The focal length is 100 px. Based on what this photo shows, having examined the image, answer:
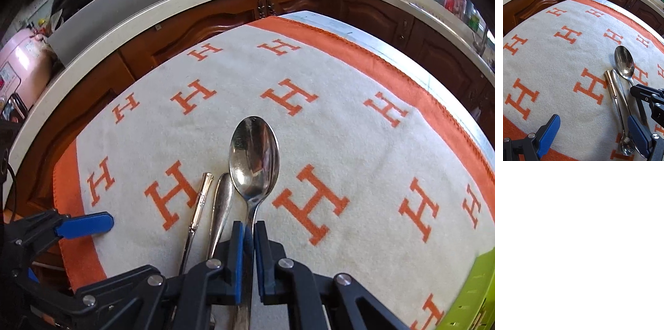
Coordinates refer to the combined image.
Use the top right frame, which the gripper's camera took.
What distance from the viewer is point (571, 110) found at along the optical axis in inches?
5.00

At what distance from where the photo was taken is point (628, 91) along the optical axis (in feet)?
0.525

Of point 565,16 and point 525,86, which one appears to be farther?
point 565,16

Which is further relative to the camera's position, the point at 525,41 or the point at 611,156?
the point at 525,41

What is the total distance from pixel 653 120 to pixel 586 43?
0.663 feet

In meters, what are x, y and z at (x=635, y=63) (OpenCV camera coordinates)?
(0.114, -0.041, 0.196)

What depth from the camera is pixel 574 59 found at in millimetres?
163

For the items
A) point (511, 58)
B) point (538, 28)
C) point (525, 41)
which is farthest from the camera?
point (538, 28)

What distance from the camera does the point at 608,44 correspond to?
200 millimetres

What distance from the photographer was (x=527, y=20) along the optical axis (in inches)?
7.39

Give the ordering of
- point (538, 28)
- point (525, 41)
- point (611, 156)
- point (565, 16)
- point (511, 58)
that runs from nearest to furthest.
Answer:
point (611, 156) → point (511, 58) → point (525, 41) → point (538, 28) → point (565, 16)

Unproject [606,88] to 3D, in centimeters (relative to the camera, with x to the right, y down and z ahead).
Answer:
(3.7, 1.3, 15.3)

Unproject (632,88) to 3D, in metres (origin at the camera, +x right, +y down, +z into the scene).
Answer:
(0.081, 0.011, 0.150)

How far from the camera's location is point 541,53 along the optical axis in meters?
0.155

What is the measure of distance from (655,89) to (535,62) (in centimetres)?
19.4

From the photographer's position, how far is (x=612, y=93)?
0.149m

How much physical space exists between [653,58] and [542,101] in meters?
0.296

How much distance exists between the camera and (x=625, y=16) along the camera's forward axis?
309mm

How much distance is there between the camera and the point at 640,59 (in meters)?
0.208

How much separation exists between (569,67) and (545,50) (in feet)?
0.179

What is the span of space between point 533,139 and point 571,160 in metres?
0.069

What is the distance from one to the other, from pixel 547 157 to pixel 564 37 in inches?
8.02

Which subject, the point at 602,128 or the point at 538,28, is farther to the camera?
the point at 538,28
